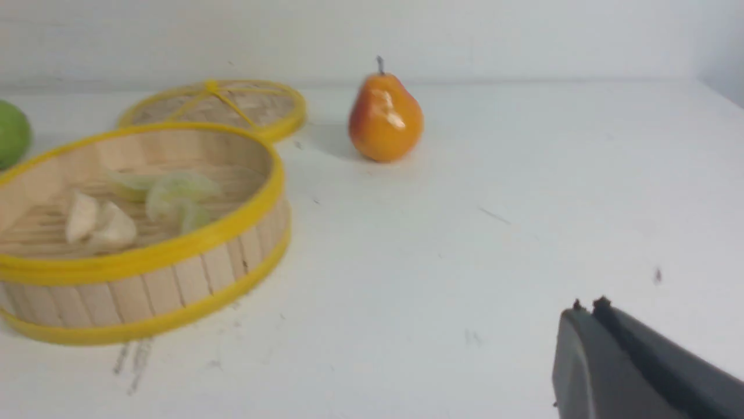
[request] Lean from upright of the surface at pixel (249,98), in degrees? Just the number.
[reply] 79
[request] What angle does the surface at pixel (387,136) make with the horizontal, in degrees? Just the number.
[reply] 87
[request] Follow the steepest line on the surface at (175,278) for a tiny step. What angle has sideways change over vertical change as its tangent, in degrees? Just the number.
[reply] 3
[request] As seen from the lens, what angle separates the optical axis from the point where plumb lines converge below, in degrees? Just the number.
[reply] 58
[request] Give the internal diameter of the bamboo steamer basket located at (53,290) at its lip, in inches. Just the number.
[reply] 8
